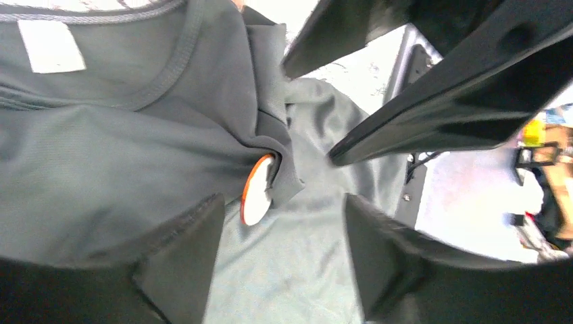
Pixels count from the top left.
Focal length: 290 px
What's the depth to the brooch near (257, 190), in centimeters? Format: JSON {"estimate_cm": 16.4}
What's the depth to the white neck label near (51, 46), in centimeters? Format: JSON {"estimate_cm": 17.6}
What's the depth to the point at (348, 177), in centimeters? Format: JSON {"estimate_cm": 33.2}
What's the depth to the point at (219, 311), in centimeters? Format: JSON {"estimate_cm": 23.0}
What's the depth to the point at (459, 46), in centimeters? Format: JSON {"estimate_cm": 9.2}
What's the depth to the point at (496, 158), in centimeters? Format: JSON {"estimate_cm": 62.9}
